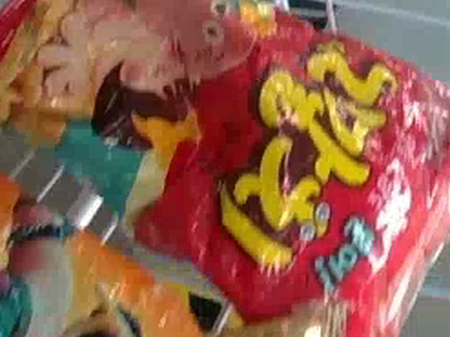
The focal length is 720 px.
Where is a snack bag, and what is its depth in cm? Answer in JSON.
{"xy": [272, 152], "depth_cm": 26.8}
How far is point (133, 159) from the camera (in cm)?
28.5
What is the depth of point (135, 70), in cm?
28.8
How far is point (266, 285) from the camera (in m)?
0.263
